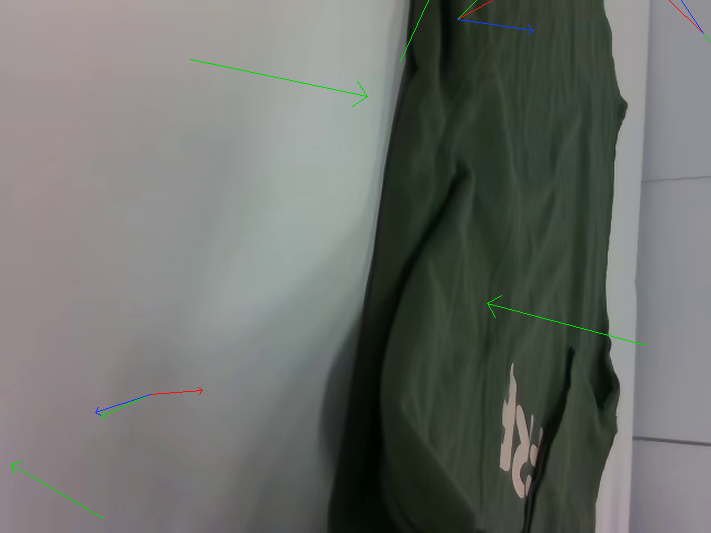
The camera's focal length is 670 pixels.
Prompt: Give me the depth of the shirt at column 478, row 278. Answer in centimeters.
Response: 31.1

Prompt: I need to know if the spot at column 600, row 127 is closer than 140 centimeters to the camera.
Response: Yes.

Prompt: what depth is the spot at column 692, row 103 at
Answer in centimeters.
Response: 102.6

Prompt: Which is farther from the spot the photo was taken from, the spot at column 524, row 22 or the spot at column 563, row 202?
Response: spot at column 563, row 202

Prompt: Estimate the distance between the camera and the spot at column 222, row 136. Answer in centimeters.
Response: 16.4

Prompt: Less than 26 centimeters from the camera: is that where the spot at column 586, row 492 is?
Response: No.

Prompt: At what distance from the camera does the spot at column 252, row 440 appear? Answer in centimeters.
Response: 17.3

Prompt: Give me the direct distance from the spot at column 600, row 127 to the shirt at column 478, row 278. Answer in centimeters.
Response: 39.5

